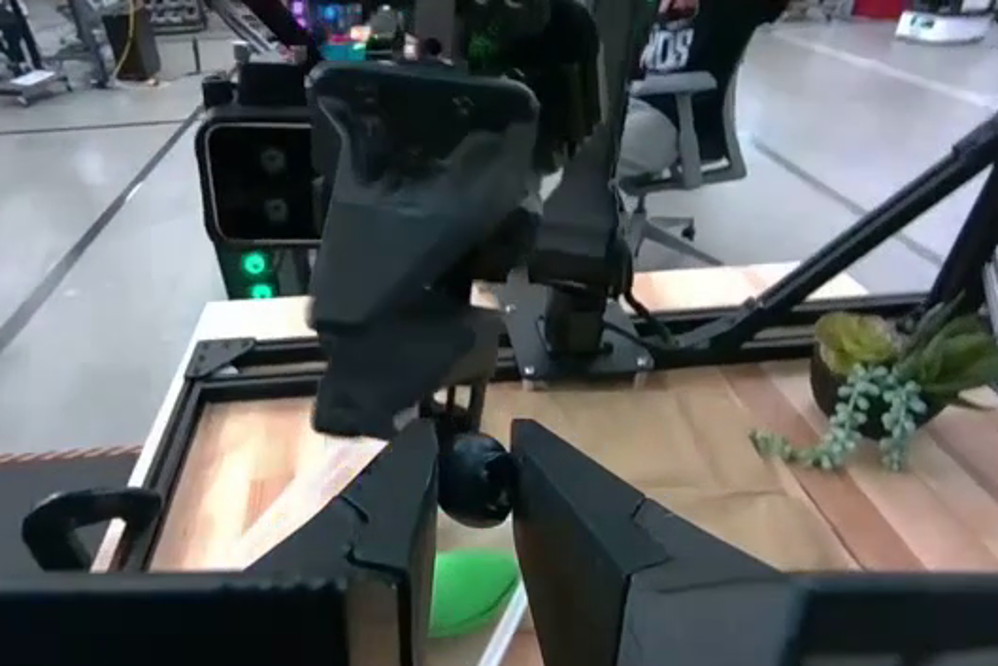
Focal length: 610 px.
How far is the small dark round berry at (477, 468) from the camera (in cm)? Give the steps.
Physical size ≈ 1.6 cm
Endpoints: (477, 432), (477, 527)
Size in pixels = 527 − 432 = 95 px
Depth = focal length × physical size ÷ size in pixels = 610 × 1.6 ÷ 95 = 10.3 cm
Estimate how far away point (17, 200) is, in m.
3.429
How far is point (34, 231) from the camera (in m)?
3.102
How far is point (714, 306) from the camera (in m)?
0.644
